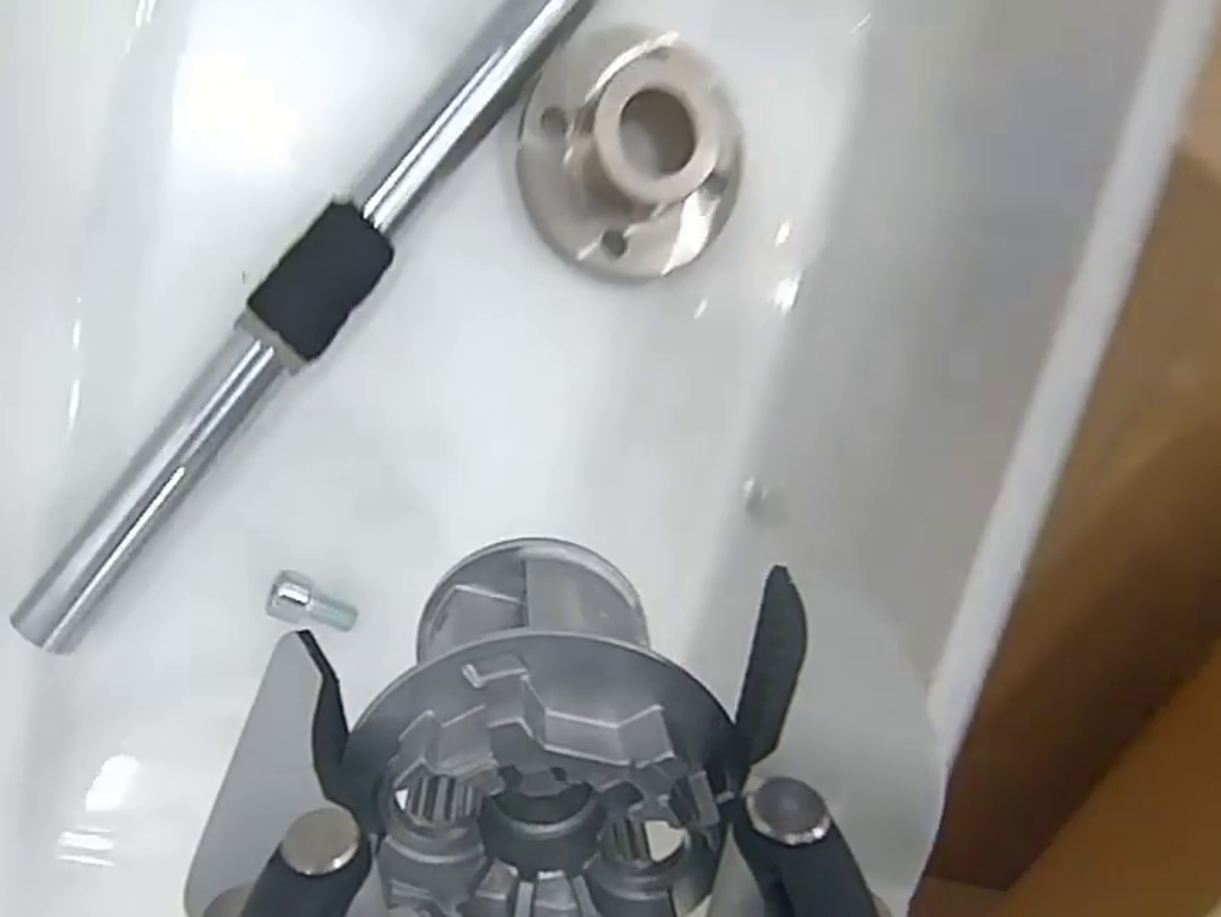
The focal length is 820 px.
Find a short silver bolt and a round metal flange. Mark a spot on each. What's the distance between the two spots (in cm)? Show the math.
Short silver bolt: at (293, 599), depth: about 21.4 cm
Round metal flange: at (633, 131), depth: about 19.7 cm
Gap across the image: about 14.5 cm
Depth gap = 21.4 - 19.7 = 1.7 cm
Straight-line distance = sqrt(gap across the image^2 + depth gap^2) = sqrt(14.5^2 + 1.7^2) = 14.6 cm
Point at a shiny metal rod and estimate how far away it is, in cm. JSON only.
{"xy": [473, 94], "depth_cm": 19.1}
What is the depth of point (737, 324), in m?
0.22
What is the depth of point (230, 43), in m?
0.19
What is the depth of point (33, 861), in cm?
21.1
